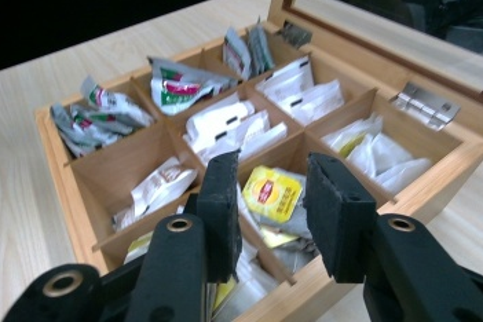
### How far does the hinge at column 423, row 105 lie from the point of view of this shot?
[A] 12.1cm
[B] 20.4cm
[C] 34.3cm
B

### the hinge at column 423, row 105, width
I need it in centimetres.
2.0cm

